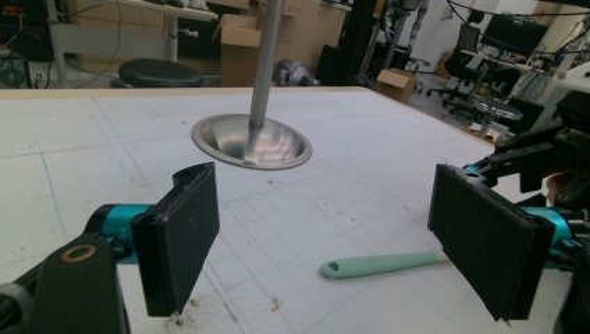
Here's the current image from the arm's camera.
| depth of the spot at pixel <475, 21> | 346.8 centimeters |
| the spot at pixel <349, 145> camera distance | 43.3 centimeters |
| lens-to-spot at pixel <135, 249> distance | 6.4 centimeters |
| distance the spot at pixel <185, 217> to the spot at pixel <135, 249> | 1.3 centimeters |
